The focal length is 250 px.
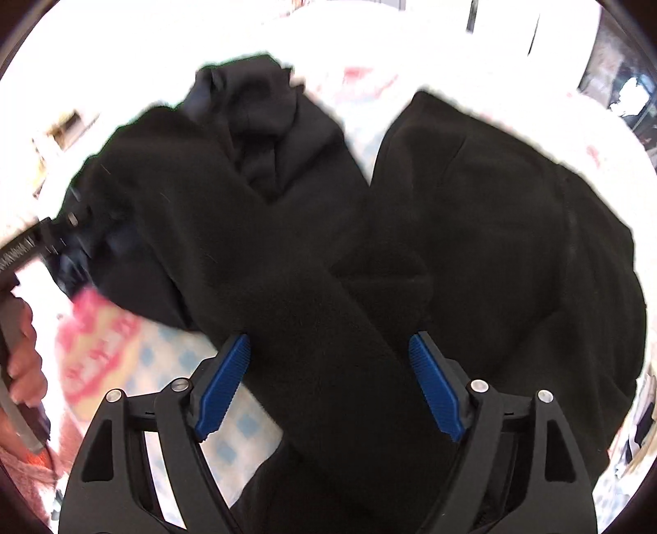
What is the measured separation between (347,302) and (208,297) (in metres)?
0.069

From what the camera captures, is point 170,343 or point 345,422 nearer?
point 345,422

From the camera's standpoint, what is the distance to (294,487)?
0.100 m

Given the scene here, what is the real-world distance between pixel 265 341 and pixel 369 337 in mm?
49

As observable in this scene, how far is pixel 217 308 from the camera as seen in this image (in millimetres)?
115

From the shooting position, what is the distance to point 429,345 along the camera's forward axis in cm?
9.5

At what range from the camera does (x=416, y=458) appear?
9.8 centimetres

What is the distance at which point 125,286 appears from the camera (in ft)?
0.469

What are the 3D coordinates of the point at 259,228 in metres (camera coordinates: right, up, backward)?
(-0.036, 0.022, -0.124)

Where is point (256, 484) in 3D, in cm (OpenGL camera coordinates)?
(-4.1, -12.0, -10.1)

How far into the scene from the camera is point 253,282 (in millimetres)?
117

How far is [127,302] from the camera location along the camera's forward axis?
145 mm

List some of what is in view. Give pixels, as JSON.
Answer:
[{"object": "black fleece jacket", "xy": [513, 230]}]

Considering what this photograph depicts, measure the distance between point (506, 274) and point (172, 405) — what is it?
203mm

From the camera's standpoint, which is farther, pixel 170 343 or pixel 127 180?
pixel 170 343

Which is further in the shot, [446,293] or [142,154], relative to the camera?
[446,293]

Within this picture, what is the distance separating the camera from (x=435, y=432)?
101 millimetres

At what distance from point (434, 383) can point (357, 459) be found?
0.202 ft
